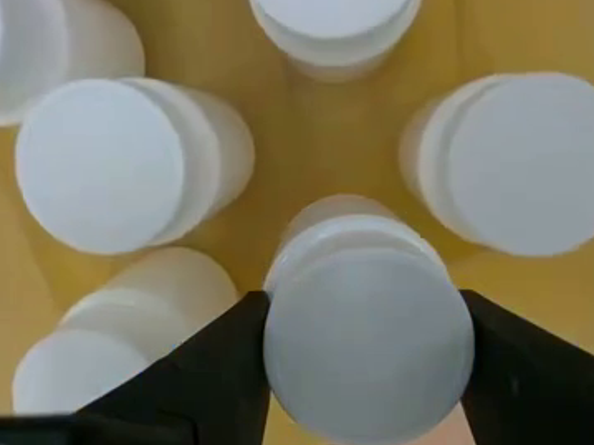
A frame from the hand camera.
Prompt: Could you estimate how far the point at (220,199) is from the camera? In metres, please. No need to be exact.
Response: 0.14 m

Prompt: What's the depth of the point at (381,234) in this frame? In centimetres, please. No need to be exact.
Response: 10 cm

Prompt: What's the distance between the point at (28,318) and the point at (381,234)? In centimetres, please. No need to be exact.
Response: 15 cm

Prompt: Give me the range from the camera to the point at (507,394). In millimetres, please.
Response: 78 mm

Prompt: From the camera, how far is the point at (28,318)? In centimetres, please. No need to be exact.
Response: 19 cm

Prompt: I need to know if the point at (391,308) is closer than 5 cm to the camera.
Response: no

